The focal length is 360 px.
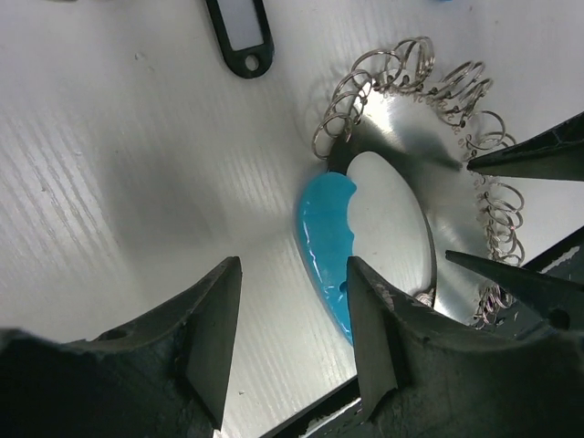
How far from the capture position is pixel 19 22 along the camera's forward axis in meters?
0.114

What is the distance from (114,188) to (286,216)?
0.239 ft

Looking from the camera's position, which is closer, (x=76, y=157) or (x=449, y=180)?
(x=76, y=157)

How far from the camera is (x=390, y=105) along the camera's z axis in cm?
17.7

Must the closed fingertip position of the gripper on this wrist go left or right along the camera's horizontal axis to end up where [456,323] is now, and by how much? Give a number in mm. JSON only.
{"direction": "right", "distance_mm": 39}

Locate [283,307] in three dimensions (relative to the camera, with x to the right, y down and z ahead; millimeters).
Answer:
(-7, 45, 178)

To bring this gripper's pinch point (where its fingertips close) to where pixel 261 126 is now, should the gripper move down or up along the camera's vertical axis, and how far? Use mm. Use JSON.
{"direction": "up", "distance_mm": 59}

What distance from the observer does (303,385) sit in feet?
0.639

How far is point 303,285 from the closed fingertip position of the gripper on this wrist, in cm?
3.4

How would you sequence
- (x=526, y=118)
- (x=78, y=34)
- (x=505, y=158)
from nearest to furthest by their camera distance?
1. (x=78, y=34)
2. (x=505, y=158)
3. (x=526, y=118)

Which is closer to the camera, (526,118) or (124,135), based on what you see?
(124,135)

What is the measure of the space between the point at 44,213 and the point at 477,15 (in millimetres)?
222

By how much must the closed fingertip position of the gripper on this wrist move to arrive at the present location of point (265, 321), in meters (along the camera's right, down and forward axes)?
(-0.014, 0.032, 0.026)

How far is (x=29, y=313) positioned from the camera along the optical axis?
13.3cm

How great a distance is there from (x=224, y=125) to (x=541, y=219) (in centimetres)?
22.9

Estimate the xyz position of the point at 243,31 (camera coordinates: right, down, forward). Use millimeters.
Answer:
(-22, -74, 141)

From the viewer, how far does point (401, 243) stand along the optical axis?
0.200 metres

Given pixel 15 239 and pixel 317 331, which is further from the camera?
pixel 317 331

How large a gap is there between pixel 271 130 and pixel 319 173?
0.031 metres

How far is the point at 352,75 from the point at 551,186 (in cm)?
17.6

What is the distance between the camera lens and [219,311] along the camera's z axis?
105 millimetres

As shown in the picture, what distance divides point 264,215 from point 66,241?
3.09 inches

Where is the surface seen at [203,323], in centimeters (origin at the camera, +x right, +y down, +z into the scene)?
(-2.3, 2.6, 8.8)

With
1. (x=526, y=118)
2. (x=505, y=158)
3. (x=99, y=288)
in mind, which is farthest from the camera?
(x=526, y=118)

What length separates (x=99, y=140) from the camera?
0.426 feet

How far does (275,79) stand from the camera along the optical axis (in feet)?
0.495

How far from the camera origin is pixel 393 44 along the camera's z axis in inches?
6.70
